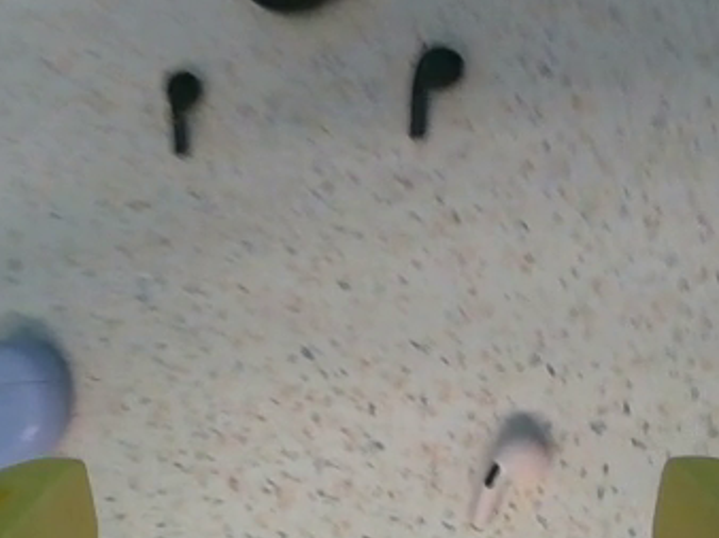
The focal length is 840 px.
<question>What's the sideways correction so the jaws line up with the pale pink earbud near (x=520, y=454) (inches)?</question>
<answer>right: 1.8 in</answer>
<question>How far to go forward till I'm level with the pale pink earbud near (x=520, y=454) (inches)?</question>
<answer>~4.9 in</answer>
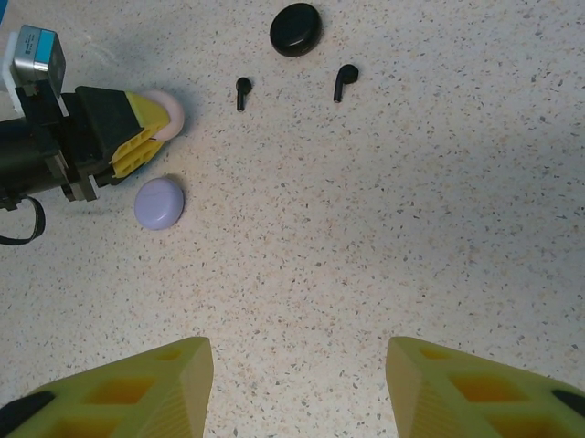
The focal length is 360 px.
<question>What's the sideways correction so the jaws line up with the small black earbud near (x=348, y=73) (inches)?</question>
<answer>right: 1.7 in</answer>
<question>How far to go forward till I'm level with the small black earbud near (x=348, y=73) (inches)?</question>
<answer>~9.7 in</answer>
